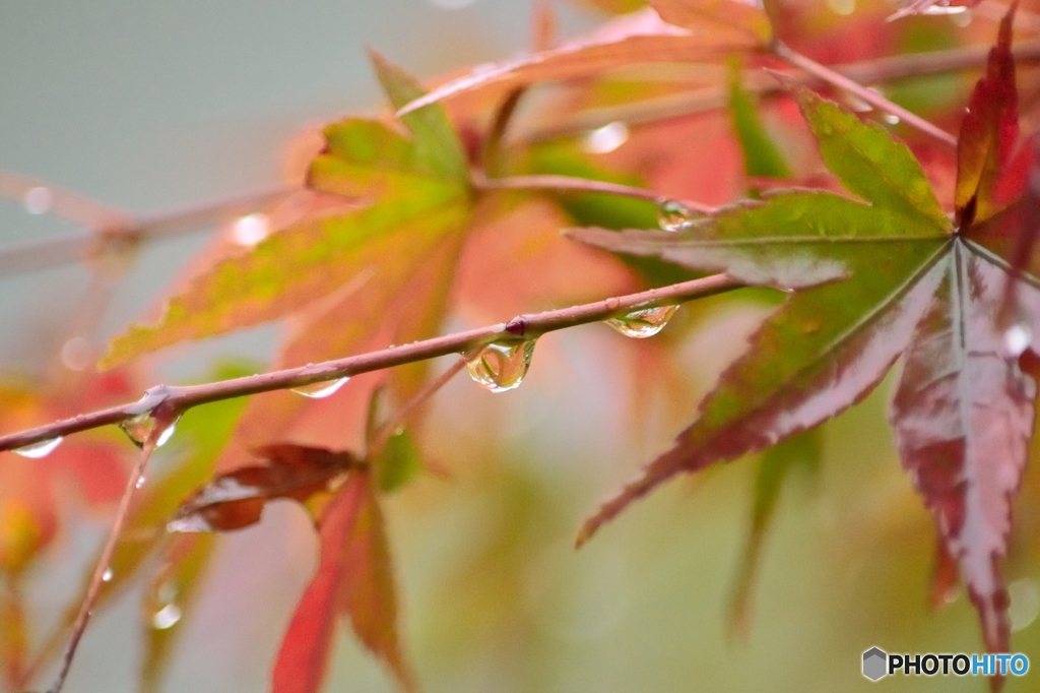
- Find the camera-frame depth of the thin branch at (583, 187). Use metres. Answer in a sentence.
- Seen from the camera, the thin branch at (583, 187) lies at a depth of 0.10 m.
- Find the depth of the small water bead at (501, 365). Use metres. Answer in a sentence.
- Seen from the camera, the small water bead at (501, 365) lies at a depth of 0.09 m.
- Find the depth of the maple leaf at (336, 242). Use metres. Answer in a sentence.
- Seen from the camera, the maple leaf at (336, 242) lies at a depth of 0.11 m.
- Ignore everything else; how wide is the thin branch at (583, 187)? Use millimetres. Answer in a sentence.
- The span of the thin branch at (583, 187) from edge to edge is 1 mm.
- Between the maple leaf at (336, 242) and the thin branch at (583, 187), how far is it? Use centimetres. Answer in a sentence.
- Taking depth into account, the thin branch at (583, 187) and the maple leaf at (336, 242) are 2 cm apart.
